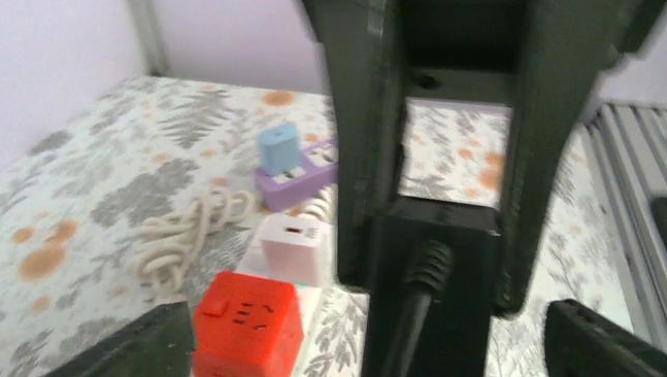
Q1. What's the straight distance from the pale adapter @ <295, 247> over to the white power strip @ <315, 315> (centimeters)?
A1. The straight-line distance between the pale adapter @ <295, 247> and the white power strip @ <315, 315> is 7.0 centimetres.

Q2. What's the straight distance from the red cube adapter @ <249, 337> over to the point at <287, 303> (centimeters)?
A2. The straight-line distance between the red cube adapter @ <249, 337> and the point at <287, 303> is 3.1 centimetres.

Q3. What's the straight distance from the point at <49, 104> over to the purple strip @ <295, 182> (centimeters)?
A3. The straight-line distance between the point at <49, 104> and the purple strip @ <295, 182> is 38.2 centimetres.

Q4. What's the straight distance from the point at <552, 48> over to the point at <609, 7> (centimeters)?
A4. The straight-line distance between the point at <552, 48> and the point at <609, 7> is 1.4 centimetres.

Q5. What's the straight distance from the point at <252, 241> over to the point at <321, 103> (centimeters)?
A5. The straight-line distance between the point at <252, 241> and the point at <321, 103> is 30.4 centimetres.

